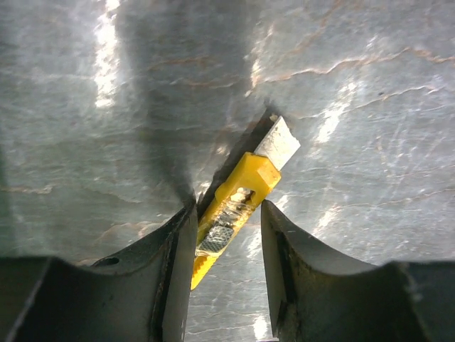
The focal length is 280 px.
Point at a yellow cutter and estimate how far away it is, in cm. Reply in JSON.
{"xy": [257, 174], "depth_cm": 12.8}
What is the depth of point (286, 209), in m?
0.16
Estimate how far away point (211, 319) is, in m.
0.24
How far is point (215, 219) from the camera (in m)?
0.14
